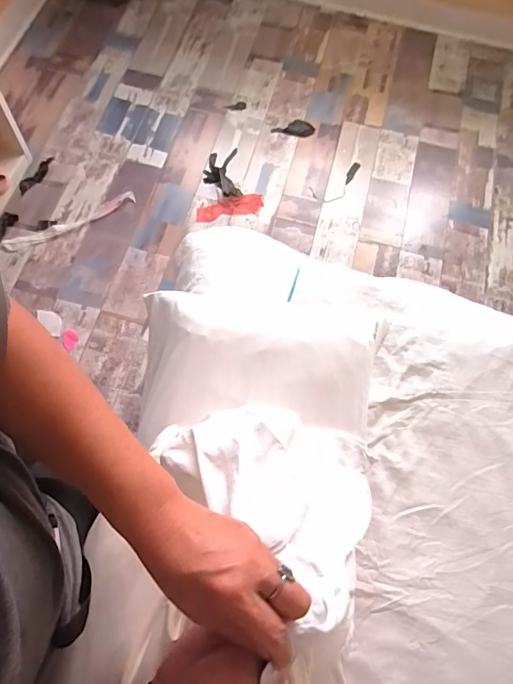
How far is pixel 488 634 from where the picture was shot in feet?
2.195

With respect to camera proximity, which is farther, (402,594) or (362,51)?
(362,51)

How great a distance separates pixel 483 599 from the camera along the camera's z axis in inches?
27.32

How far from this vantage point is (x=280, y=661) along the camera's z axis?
0.859ft

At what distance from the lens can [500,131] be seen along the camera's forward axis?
6.239 ft

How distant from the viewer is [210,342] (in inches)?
26.62

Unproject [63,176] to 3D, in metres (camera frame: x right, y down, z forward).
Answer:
(-0.790, -0.664, 1.640)

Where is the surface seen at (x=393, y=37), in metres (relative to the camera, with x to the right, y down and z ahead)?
(0.635, -1.428, 2.098)

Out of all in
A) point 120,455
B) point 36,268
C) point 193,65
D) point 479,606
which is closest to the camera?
point 120,455

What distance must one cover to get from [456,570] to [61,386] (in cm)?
75.8

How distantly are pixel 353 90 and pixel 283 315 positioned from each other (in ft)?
5.540

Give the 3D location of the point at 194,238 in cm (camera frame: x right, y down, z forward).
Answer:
(-16.3, -25.5, 103.3)

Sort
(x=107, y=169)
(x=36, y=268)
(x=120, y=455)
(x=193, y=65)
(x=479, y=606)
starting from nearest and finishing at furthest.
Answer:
(x=120, y=455), (x=479, y=606), (x=36, y=268), (x=107, y=169), (x=193, y=65)

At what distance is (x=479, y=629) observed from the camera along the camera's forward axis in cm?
67.3

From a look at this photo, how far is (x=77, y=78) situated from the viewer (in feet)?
6.349

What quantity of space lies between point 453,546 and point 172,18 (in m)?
2.568

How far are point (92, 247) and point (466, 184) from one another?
152.5 cm

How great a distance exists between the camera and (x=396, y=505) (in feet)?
2.478

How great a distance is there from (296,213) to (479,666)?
148.1 centimetres

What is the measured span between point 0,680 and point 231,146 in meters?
1.896

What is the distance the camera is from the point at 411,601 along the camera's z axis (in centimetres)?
68.6

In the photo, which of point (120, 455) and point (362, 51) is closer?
point (120, 455)

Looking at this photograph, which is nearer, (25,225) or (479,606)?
(479,606)
